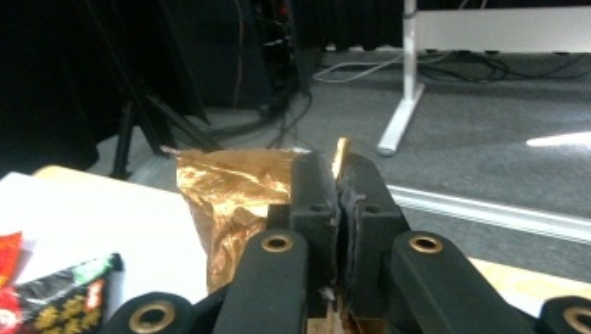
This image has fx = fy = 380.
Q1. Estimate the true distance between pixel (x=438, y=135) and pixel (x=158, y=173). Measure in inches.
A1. 45.3

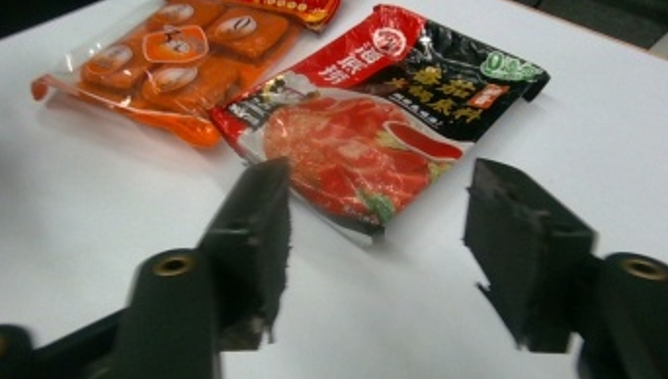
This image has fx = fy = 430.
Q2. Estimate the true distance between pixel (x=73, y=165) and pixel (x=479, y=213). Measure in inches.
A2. 11.7

